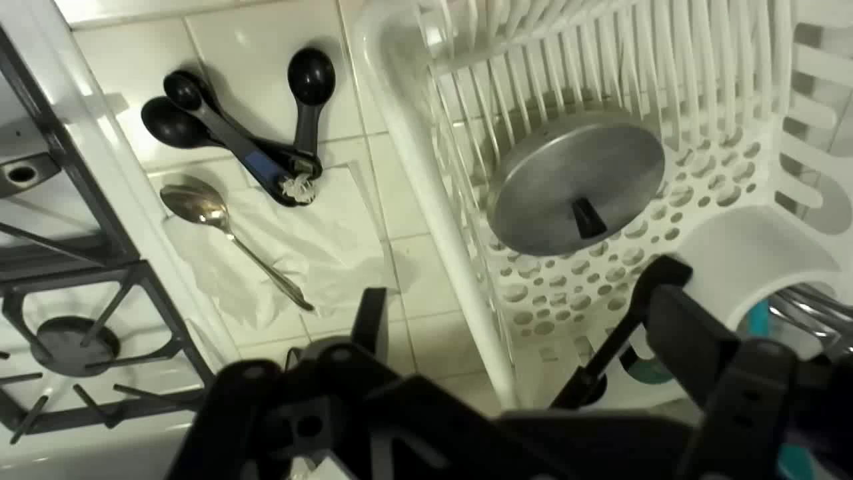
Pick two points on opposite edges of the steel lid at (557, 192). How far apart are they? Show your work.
Physical size ≈ 15.0 cm
Edge pixels: (493, 232), (653, 133)
Apparent size = √((653 − 493)² + (232 − 133)²) = 188 px
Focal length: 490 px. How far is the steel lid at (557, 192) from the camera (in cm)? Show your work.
Distance from the camera = focal length × physical size ÷ apparent size = 490 × 15.0 ÷ 188 = 39.1 cm
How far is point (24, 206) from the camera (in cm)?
46.9
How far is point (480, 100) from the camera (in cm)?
39.6
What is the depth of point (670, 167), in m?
0.460
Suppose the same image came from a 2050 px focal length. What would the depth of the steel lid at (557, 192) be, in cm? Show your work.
Distance from the camera = focal length × physical size ÷ apparent size = 2050 × 15.0 ÷ 188 = 163.6 cm
